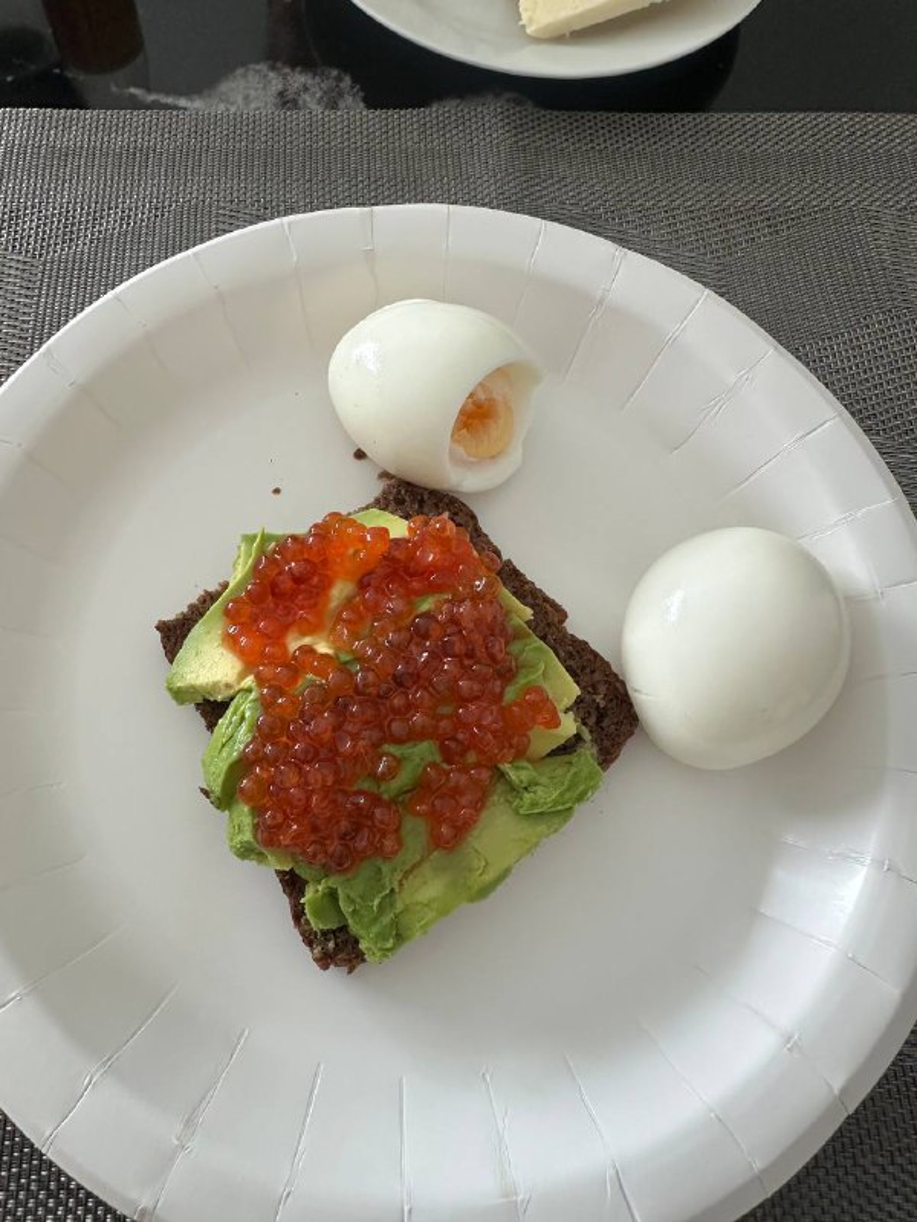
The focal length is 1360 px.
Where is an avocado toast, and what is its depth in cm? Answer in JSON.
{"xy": [390, 717], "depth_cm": 28.8}
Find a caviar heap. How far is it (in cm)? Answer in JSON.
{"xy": [378, 688], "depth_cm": 28.9}
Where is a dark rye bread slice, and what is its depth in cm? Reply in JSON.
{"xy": [546, 623], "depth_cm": 32.3}
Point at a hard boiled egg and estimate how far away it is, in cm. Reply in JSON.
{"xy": [735, 646], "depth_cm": 29.5}
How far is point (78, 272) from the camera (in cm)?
35.9
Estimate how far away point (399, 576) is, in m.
0.299
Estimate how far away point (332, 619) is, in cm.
29.8
